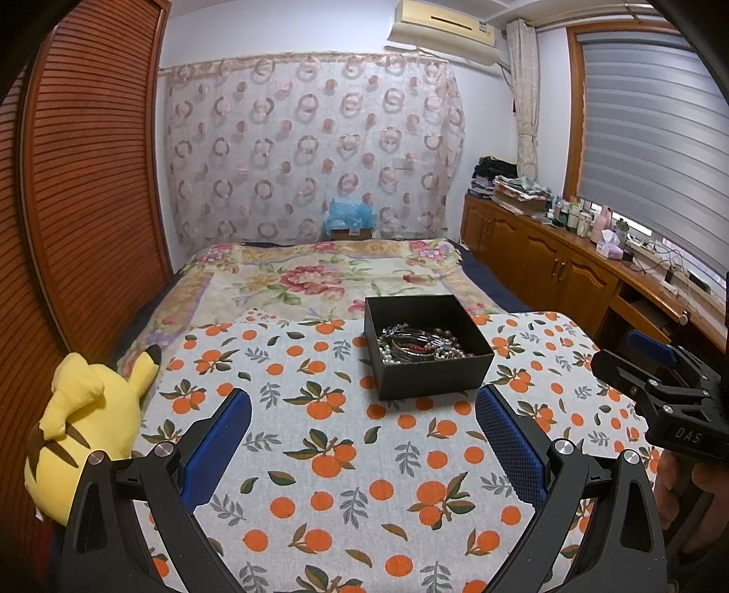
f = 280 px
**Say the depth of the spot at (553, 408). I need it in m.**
Relative to the camera, the spot at (553, 408) sits at a depth of 0.279 meters.

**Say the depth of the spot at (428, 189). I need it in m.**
Relative to the camera, the spot at (428, 189) sits at a depth of 2.038 meters.

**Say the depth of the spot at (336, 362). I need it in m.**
Relative to the camera, the spot at (336, 362) sits at a depth of 0.345 meters.

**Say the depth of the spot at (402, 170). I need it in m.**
Relative to the camera, the spot at (402, 170) sits at a depth of 1.956 meters.

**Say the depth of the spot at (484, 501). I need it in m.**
Relative to the camera, the spot at (484, 501) sits at a depth of 0.195 meters.

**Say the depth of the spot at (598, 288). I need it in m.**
Relative to the camera, the spot at (598, 288) sits at a depth of 1.013 meters.

